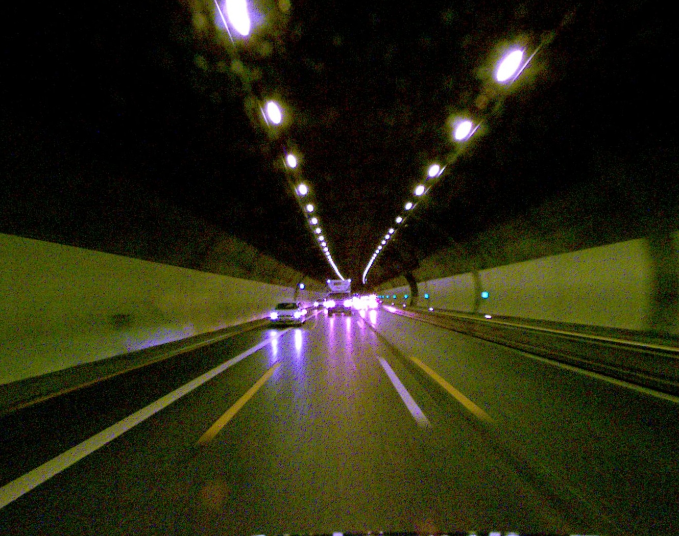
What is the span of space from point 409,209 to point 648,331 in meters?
19.3

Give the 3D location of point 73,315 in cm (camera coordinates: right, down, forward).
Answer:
(-676, 124, 1176)

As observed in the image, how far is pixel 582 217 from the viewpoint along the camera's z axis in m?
17.5

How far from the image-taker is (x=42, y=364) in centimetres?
1020

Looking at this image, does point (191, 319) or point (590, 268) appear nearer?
point (590, 268)

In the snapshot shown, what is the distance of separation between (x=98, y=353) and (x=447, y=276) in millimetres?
35185

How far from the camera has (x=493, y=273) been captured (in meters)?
30.4

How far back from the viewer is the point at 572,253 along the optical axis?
19699 mm

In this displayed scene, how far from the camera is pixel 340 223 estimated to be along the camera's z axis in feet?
131

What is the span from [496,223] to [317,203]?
1093 centimetres

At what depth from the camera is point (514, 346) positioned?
40.9 feet

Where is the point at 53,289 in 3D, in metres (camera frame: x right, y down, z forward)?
(-6.76, 0.54, 11.00)

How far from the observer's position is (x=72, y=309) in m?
11.8

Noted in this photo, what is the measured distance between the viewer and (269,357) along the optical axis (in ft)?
43.2

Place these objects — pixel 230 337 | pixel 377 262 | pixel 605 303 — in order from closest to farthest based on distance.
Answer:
1. pixel 605 303
2. pixel 230 337
3. pixel 377 262

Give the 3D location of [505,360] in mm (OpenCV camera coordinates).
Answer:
(4145, 2305, 11418)

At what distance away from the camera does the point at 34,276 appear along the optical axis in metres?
10.3

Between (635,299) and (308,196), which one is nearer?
(635,299)

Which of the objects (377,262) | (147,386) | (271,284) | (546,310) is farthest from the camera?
(377,262)

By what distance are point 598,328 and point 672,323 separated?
3827 mm

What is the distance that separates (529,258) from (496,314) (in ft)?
20.8

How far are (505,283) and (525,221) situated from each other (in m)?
7.35

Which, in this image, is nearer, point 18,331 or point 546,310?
point 18,331
